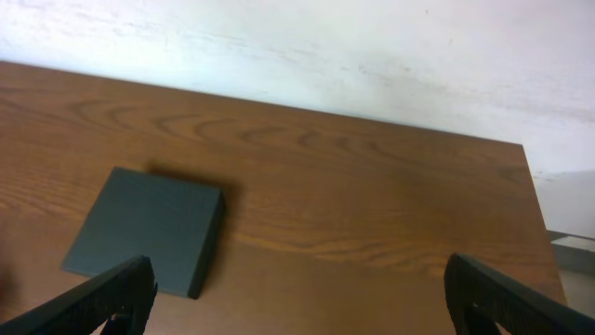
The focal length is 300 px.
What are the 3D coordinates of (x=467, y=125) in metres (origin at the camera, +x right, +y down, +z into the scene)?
(0.417, -0.099, 0.725)

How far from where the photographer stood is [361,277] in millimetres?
569

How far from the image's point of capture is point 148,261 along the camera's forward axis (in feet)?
0.307

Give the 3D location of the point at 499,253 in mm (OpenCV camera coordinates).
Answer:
(420, 179, 612)

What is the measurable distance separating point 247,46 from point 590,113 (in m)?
0.745

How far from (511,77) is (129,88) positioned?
2.794 ft

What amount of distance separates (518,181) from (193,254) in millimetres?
725

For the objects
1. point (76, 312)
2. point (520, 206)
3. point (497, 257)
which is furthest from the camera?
point (520, 206)

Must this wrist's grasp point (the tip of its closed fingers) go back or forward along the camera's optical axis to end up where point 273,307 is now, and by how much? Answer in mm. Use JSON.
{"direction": "forward", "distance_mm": 439}

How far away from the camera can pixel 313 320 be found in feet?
1.735

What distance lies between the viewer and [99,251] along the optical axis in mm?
478

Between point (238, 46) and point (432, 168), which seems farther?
point (432, 168)

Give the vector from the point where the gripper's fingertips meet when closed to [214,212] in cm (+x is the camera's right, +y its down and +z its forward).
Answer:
(-14.0, 4.6, 43.1)

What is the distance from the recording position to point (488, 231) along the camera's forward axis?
0.634 meters

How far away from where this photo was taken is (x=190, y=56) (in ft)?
2.236

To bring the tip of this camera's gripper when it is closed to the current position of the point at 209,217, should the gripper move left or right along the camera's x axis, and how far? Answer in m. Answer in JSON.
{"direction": "left", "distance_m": 0.146}

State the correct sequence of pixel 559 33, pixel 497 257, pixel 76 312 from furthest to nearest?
pixel 497 257
pixel 559 33
pixel 76 312

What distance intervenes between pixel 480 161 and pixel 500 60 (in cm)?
24.8

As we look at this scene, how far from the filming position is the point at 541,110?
65.0 cm

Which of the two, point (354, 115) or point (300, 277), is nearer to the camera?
point (300, 277)

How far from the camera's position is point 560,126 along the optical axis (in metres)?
0.680

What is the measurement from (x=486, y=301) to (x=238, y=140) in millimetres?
651

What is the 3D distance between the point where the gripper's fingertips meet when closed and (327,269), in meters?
0.508

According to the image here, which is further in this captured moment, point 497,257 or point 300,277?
point 497,257

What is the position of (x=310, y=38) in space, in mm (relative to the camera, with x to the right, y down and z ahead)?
(30, -252, 595)

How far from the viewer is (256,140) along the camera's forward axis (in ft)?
2.281

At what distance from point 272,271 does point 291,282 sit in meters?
0.040
